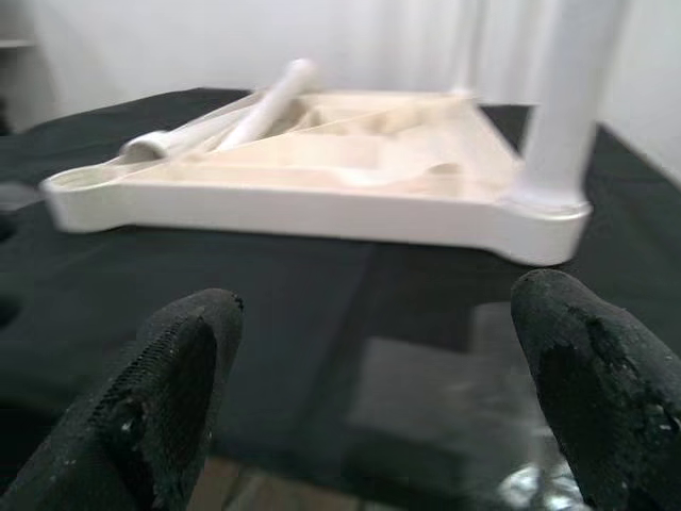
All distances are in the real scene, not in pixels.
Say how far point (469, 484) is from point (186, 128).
384 mm
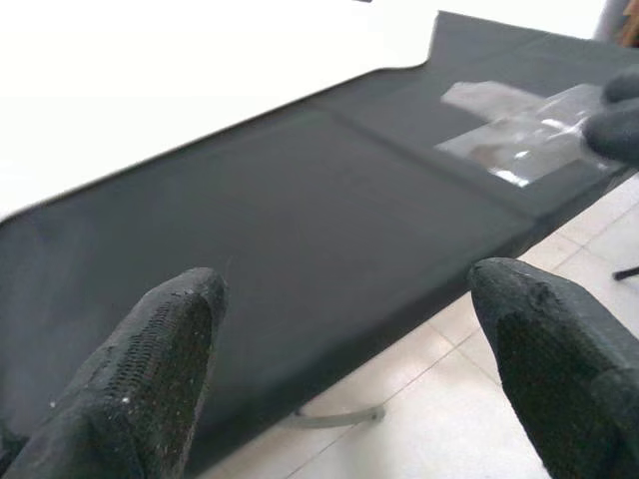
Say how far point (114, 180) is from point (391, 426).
733 mm
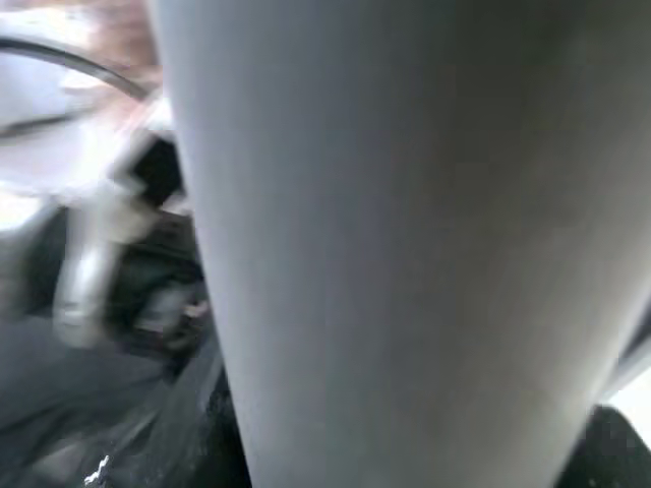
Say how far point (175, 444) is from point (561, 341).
58 mm
